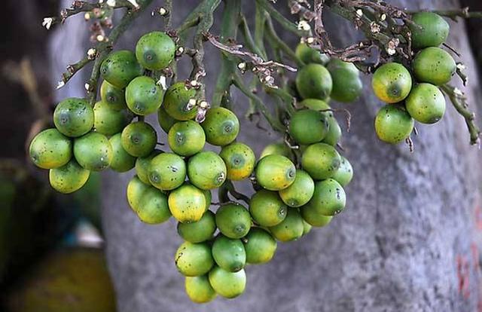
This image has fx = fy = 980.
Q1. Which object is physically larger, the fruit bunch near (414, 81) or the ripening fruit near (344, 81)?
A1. The fruit bunch wins.

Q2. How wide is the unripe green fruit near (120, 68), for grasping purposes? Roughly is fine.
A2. I'd estimate 4 centimeters.

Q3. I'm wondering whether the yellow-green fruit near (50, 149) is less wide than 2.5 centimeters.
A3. no

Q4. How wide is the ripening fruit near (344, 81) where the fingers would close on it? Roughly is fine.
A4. Around 3 centimeters, I'd say.

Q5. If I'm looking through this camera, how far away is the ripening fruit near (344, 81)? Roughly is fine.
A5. The ripening fruit near (344, 81) sits about 123 centimeters away.

